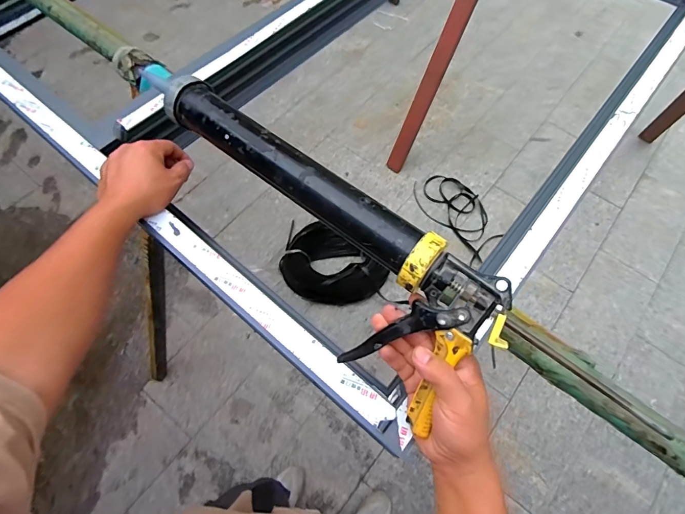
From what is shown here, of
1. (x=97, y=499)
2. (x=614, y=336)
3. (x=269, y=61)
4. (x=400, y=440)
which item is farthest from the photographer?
(x=614, y=336)

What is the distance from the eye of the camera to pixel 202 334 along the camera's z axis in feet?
5.69

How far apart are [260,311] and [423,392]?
229mm

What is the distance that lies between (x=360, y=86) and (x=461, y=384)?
2270mm

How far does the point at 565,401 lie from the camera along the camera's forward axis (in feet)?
5.12

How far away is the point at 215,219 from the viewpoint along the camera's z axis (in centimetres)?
194.4

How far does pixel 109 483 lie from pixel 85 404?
339mm

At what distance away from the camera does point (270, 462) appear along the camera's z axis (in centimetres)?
150.2

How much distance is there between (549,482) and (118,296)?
197.8 centimetres

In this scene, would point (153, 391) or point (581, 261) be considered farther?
point (581, 261)

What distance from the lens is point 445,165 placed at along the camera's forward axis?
2.06m

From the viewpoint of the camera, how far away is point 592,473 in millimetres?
1475

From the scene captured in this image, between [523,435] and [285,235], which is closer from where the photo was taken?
[523,435]

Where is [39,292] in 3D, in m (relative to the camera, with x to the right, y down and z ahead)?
(-0.301, 0.035, 0.404)

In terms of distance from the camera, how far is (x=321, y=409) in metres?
1.58

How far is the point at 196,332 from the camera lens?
1740mm

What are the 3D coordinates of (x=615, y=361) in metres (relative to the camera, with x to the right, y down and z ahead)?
(1.222, 0.466, 1.663)

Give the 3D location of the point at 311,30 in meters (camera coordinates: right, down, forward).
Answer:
(-0.062, -0.476, 0.818)

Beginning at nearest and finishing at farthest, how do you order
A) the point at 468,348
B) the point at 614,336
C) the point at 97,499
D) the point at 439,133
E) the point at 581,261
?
the point at 468,348, the point at 97,499, the point at 614,336, the point at 581,261, the point at 439,133

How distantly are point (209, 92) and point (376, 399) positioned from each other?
0.43m

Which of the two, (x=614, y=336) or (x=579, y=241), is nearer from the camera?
(x=614, y=336)

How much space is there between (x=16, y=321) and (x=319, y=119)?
2048mm

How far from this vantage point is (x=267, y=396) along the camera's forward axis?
5.269 feet
